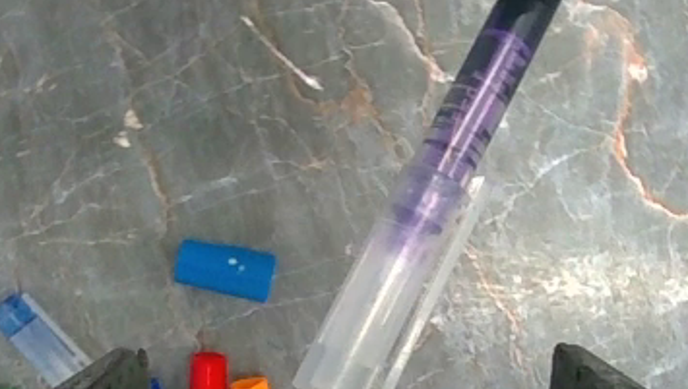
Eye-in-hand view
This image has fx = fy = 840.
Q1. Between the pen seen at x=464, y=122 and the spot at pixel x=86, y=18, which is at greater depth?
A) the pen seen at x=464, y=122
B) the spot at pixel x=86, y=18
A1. B

